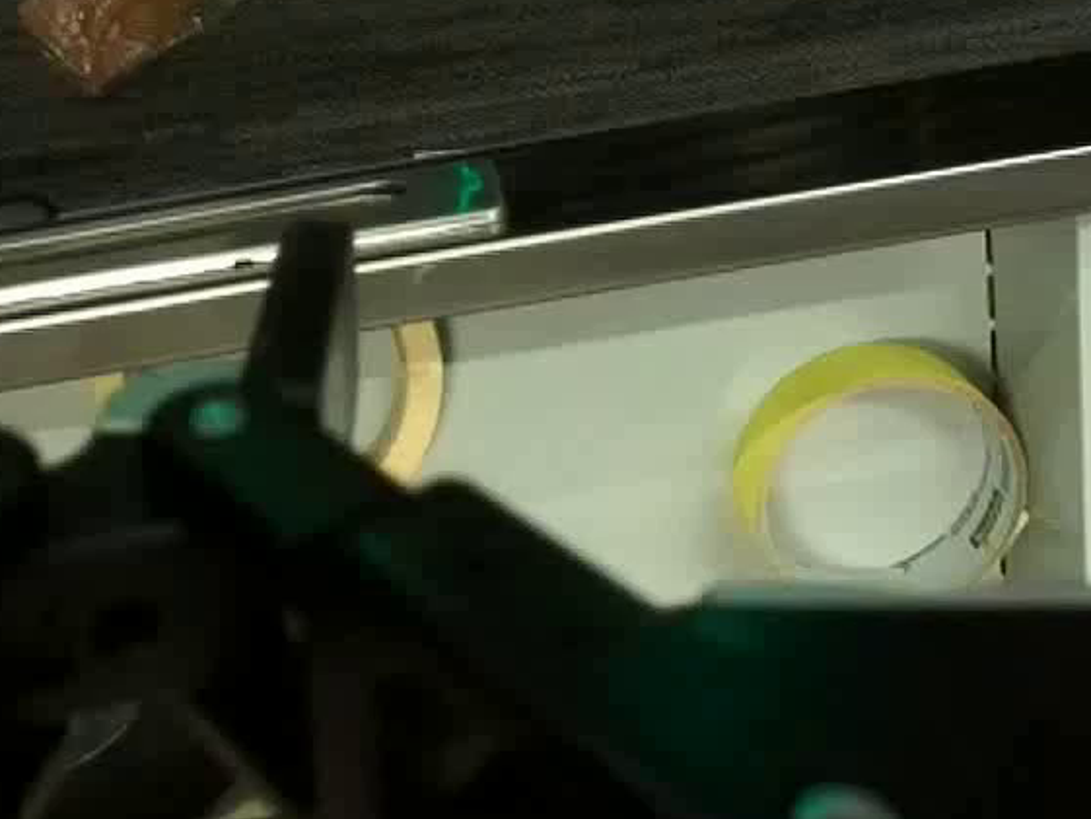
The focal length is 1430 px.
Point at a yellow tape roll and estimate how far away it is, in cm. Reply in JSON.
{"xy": [981, 530], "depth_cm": 46.7}
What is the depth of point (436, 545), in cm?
9.1
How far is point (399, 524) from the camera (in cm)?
9.3
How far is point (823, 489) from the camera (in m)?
0.466
